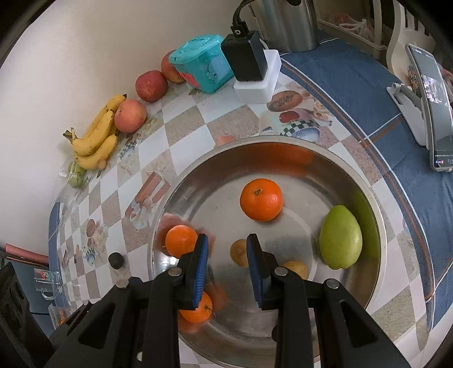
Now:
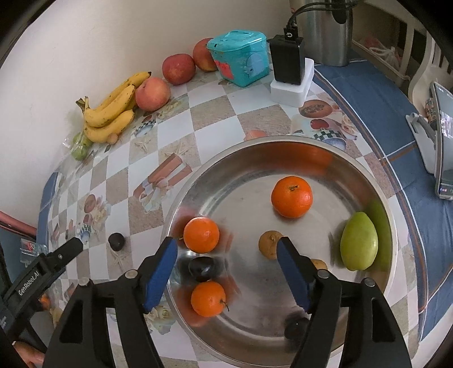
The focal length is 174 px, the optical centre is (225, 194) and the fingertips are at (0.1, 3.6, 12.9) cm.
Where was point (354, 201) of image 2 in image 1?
[331, 194]
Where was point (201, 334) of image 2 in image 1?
[194, 339]
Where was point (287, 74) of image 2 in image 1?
[248, 71]
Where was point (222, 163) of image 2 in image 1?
[192, 176]
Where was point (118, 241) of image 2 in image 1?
[117, 260]
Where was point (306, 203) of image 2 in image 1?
[274, 205]
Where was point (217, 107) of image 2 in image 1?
[189, 118]
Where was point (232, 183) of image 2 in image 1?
[205, 193]
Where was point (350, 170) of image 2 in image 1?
[322, 162]
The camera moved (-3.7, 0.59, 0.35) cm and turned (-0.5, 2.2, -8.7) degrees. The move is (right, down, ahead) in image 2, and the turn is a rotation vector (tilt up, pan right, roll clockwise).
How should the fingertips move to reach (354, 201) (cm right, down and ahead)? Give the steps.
Match in image 1: (331, 194)
Lens distortion: too large to triangulate
Depth by eye ≈ 14.2 cm
Right of the camera ≈ 13.2 cm
Down from the camera ≈ 0.6 cm
Offset = (right, down, depth) − fingertips = (13.2, 0.6, 14.2) − (0.1, 3.6, 12.9) = (13.1, -3.0, 1.3) cm
Would closing now pinch that exact spot? no
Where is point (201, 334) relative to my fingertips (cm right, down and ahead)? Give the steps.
Match in image 1: (194, 339)
Lens distortion: too large to triangulate
Depth by eye ≈ 12.6 cm
Right of the camera ≈ -2.3 cm
Down from the camera ≈ 13.4 cm
Offset = (right, down, depth) − fingertips = (-2.3, 13.4, 12.6) − (0.1, 3.6, 12.9) = (-2.4, 9.8, -0.3) cm
Would closing now pinch that exact spot? no
